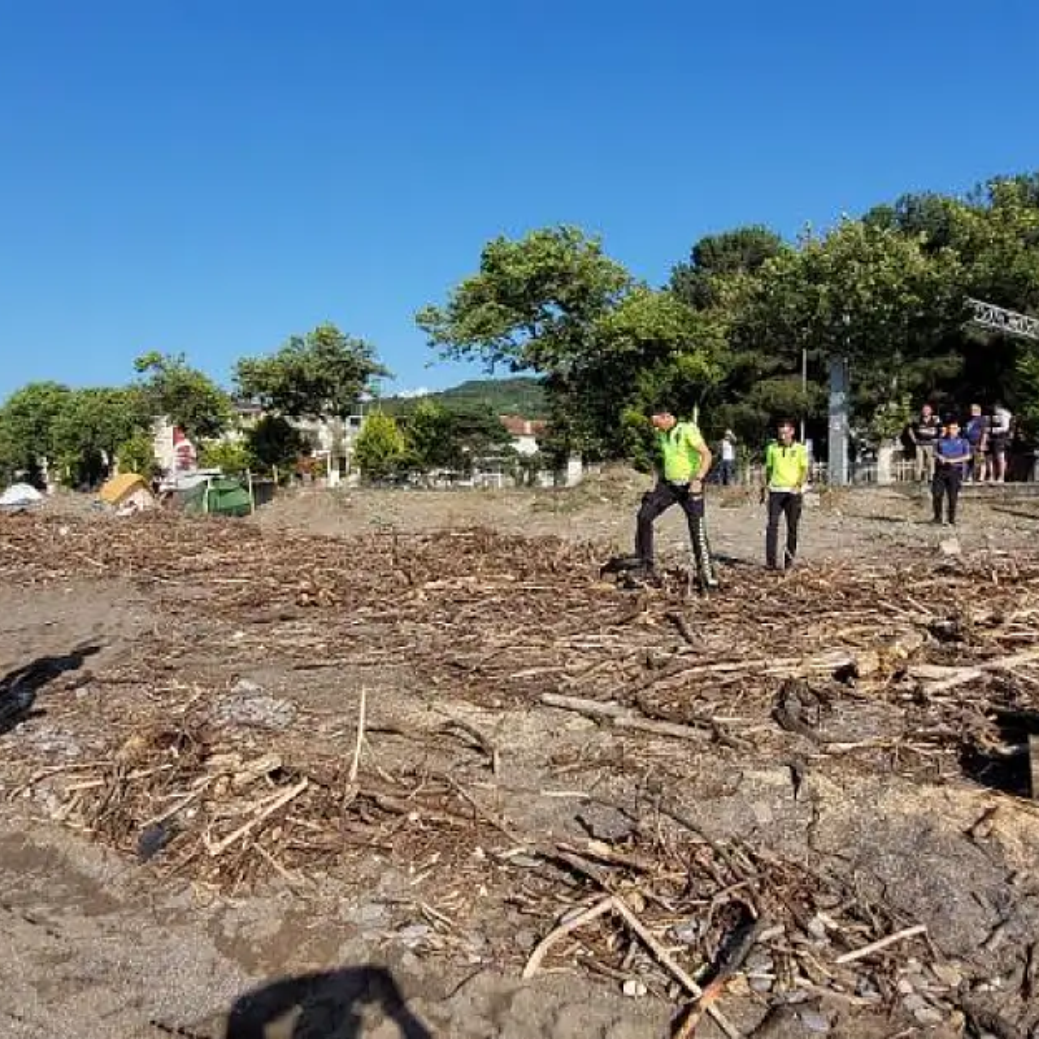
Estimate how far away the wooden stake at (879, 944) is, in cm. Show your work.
Edge pixels: (835, 964), (924, 925)
True size ≈ 33.4 cm
Size in pixels = √((924 − 835)² + (964 − 925)²) = 97 px
Focal length ≈ 1060 px
Distance from the camera = focal length × true size / size in pixels = 1060 × 33.4 / 97 = 365.0 cm
